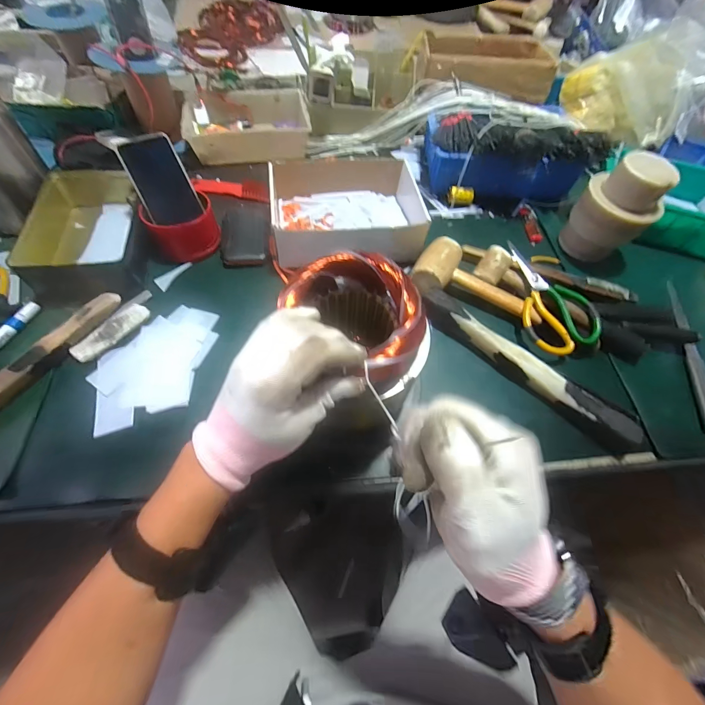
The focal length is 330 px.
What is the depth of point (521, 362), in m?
0.44
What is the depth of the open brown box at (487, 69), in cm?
74.3
